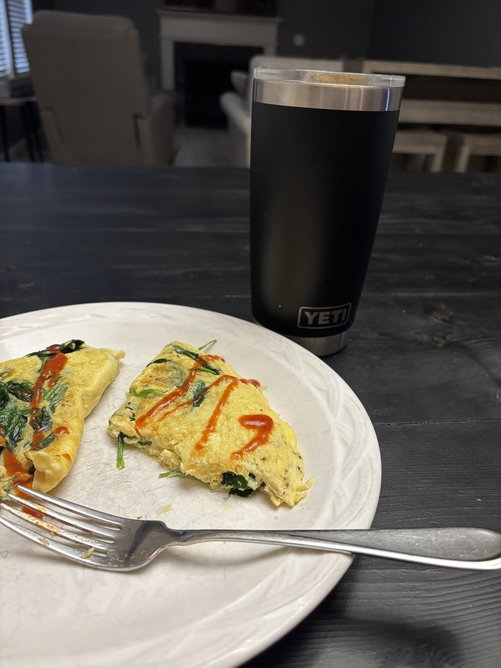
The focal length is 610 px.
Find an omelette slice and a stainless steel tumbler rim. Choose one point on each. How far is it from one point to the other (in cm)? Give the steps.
Omelette slice: at (210, 427), depth ≈ 33.5 cm
Stainless steel tumbler rim: at (327, 90), depth ≈ 33.5 cm
Difference in the image plane ≈ 19.7 cm
Depth difference = 33.5 − 33.5 = 0.0 cm
Distance = √(difference in the image plane² + depth difference²) = √(19.7² + 0.0²) = 19.7 cm
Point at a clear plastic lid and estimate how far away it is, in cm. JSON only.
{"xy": [331, 78], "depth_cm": 34.4}
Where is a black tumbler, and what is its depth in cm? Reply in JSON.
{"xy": [317, 196], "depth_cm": 36.7}
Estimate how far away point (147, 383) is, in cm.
36.6
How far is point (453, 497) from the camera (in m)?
0.322
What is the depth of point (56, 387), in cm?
36.0
